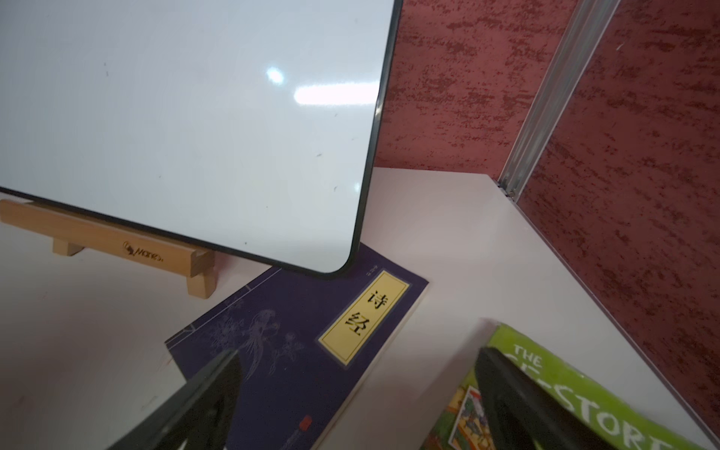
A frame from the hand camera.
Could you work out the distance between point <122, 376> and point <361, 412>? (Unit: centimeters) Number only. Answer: 17.1
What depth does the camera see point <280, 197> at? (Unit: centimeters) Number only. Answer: 19.1
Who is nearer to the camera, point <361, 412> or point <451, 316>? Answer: point <361, 412>
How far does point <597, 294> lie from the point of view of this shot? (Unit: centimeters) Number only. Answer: 32.8
